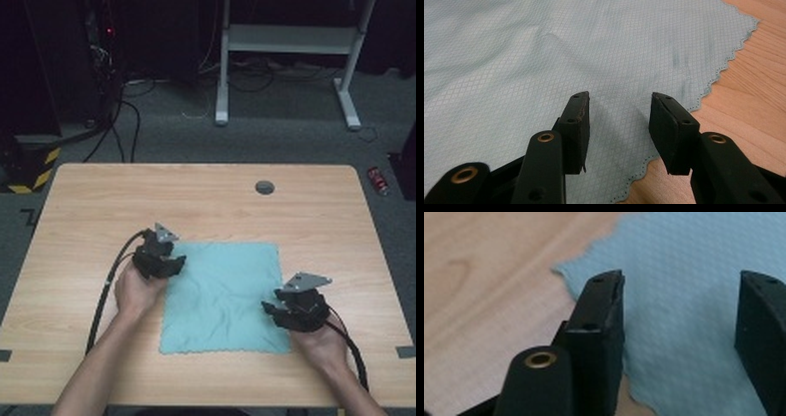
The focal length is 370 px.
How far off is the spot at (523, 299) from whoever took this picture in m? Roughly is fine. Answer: 0.13 m.
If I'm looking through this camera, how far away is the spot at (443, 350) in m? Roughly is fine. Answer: 0.12 m.
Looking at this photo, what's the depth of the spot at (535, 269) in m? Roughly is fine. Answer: 0.13 m.
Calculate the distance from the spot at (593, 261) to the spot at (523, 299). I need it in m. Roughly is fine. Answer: 0.03 m.
